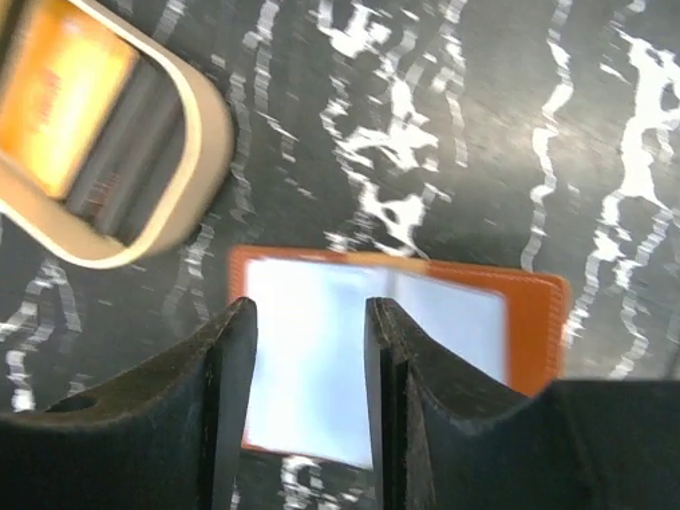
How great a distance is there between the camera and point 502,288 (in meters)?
0.20

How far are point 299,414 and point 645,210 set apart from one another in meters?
0.18

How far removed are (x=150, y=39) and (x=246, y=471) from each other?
21.9 centimetres

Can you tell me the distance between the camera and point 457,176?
0.23m

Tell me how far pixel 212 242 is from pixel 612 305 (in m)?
0.19

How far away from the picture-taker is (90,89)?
0.25m

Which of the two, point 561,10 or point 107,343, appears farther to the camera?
point 107,343

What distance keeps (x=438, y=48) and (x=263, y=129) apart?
8.9cm

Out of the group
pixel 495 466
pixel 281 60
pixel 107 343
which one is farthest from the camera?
pixel 107 343

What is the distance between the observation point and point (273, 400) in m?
0.26

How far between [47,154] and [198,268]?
96 mm

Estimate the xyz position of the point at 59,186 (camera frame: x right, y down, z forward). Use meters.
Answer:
(-0.142, -0.035, 0.264)

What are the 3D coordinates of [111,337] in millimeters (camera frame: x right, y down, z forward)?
(-125, 45, 287)

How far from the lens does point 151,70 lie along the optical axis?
0.24 m

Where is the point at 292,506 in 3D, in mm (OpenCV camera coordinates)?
(-25, 131, 274)

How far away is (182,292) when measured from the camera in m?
0.27

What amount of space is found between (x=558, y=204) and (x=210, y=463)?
188mm

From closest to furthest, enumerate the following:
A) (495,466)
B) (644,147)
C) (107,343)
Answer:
(495,466) → (644,147) → (107,343)

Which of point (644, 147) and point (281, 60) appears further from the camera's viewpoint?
point (281, 60)

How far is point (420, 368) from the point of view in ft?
0.30

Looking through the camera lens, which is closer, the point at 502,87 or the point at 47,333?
the point at 502,87

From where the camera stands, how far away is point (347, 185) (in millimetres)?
246

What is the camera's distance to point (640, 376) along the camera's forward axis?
226 mm
